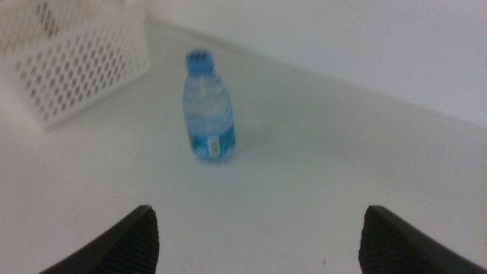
**Report the distance the bottle at pixel <207, 103> lies ahead of the fingertips along the gripper's heading.**
about 30.0 centimetres

**left or right of the gripper, the bottle at pixel <207, 103>?**
left

